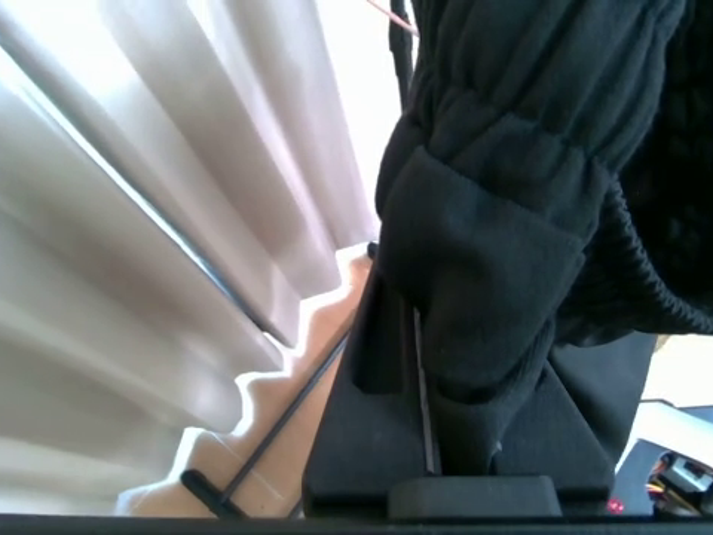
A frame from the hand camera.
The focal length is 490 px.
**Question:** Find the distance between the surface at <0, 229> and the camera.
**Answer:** 620 mm

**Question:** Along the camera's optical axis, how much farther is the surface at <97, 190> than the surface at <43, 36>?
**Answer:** 140 mm

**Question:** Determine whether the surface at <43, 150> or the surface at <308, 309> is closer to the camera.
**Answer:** The surface at <43, 150>

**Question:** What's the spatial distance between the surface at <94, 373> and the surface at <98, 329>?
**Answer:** 97 mm

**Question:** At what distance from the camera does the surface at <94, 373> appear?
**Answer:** 834 mm

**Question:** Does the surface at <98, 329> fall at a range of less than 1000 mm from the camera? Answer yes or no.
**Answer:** Yes

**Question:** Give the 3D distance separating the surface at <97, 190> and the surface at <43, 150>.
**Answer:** 85 mm

